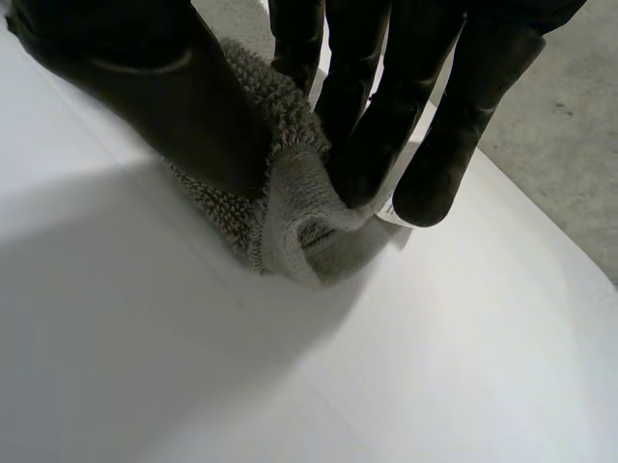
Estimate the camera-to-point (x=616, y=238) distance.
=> ~20.7 inches
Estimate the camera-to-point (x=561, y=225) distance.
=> ~21.8 inches
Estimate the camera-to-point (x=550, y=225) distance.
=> ~20.4 inches
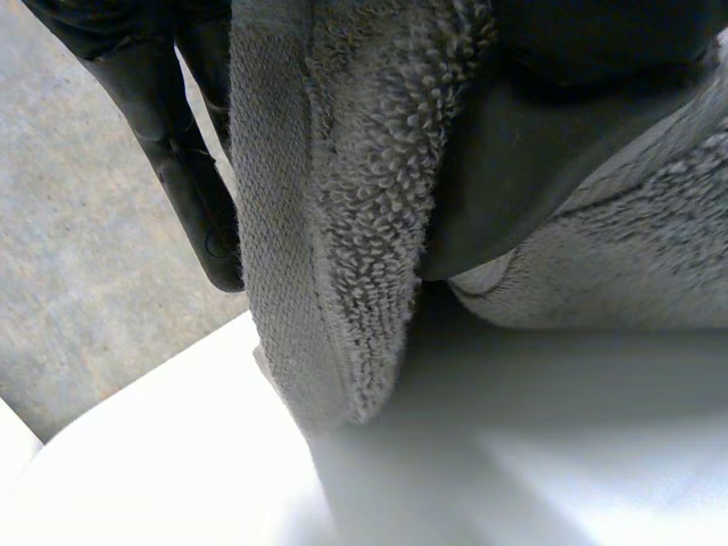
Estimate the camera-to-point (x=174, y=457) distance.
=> ~12.4 inches
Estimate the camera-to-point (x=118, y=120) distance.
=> ~21.2 inches
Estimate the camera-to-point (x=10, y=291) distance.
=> ~20.6 inches
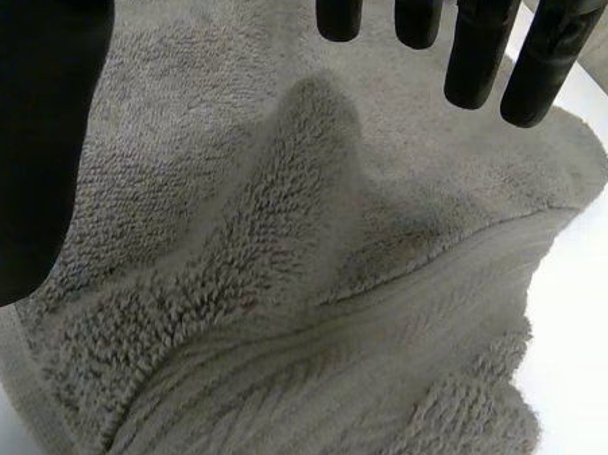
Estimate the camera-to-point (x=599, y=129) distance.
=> ~20.4 inches
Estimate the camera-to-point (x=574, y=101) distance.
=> ~21.0 inches
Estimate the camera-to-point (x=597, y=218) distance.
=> ~15.5 inches
